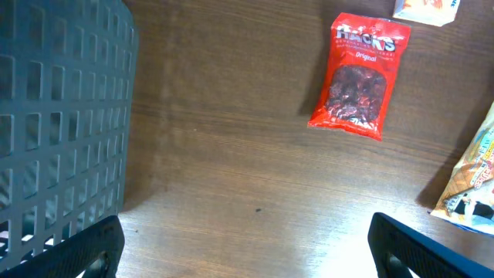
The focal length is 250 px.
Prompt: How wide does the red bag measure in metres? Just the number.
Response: 0.096

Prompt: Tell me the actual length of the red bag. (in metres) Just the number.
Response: 0.158

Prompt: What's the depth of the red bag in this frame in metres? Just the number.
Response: 0.346

